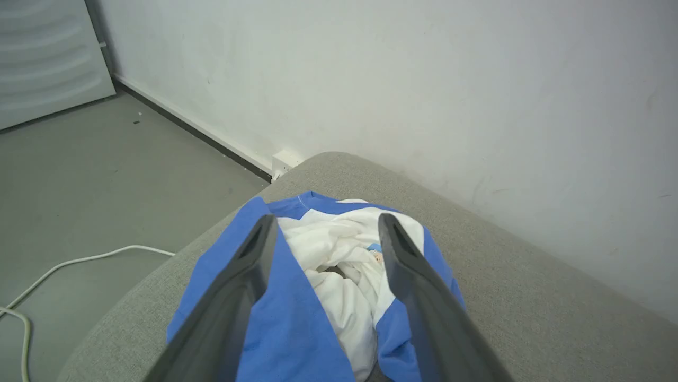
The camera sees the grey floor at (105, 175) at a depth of 82 centimetres.
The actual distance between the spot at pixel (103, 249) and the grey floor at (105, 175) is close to 32 centimetres.
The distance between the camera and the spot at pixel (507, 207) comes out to 52 centimetres.
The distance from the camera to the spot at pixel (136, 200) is 78 centimetres.
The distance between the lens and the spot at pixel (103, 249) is 62 centimetres.
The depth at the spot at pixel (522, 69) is 40 centimetres.
